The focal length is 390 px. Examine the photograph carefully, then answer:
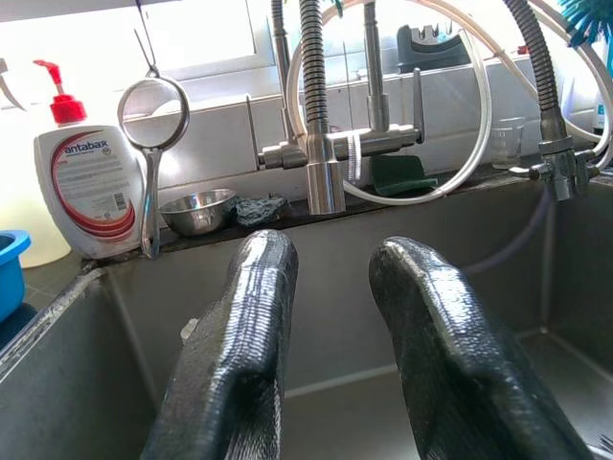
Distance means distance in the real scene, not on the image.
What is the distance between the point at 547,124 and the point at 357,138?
167 millimetres

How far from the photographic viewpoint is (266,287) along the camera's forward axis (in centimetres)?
7.0

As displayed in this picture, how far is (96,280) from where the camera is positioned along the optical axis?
38.4 cm

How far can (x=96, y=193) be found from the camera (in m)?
0.39

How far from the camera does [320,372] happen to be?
48.8 centimetres

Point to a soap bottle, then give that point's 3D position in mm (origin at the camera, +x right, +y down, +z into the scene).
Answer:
(89, 187), at (-219, -43, 384)

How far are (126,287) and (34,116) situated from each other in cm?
19.5

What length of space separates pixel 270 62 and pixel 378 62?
0.17 metres

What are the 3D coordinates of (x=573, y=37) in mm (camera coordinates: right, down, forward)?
(229, -166, 330)

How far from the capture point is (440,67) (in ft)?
1.63

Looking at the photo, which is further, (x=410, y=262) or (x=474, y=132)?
(x=474, y=132)

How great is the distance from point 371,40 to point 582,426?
45.9cm

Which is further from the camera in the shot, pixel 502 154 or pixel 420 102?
pixel 502 154

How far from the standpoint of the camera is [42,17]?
435 mm

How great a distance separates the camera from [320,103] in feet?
0.78

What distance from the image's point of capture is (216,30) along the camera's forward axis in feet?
1.66

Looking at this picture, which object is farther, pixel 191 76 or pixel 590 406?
pixel 191 76

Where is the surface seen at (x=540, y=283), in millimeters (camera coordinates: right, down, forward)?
(304, 69, 501)
